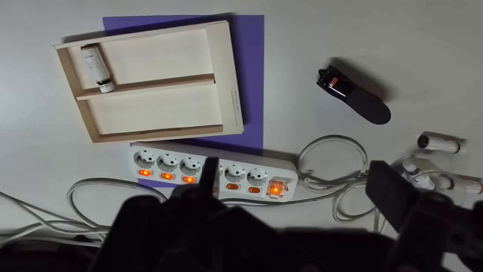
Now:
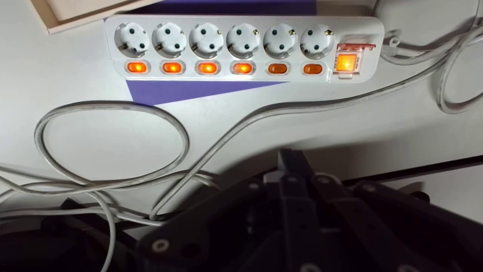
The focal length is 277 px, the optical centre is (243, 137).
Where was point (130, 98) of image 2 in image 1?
[137, 181]
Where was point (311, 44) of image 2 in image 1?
[256, 174]
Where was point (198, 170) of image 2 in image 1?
hidden
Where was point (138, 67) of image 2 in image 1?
[145, 172]
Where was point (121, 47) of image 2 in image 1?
[137, 158]
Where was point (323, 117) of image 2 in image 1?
[263, 210]
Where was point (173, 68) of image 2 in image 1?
[167, 176]
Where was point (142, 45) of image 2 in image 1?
[150, 158]
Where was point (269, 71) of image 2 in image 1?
[227, 187]
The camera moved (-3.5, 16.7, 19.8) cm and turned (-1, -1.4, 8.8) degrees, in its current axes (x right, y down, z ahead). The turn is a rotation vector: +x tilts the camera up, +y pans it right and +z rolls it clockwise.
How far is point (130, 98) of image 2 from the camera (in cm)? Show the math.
In image 1: (137, 181)
Lens distortion: small
Without the rotation = (137, 181) rotated by (1, 1.4, -8.8) degrees = (152, 191)
Shift in y = 191 - 98 = 93 px
Pixels from centre = 191 - 137 = 54 px
Depth = (focal length * move down - pixels from centre * move ahead) / shift = (277 * 16.7 - 54 * 19.8) / 93 = (4625.9 - 1069.2) / 93 = 3556.7 / 93 = 38.2 cm
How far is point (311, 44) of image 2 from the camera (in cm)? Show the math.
In image 1: (256, 174)
Lens distortion: small
Without the rotation = (256, 174) rotated by (1, 1.4, -8.8) degrees = (268, 166)
Shift in y = 166 - 44 = 122 px
Pixels from centre = 166 - 137 = 29 px
Depth = (focal length * move down - pixels from centre * move ahead) / shift = (277 * 16.7 - 29 * 19.8) / 122 = (4625.9 - 574.2) / 122 = 4051.7 / 122 = 33.2 cm
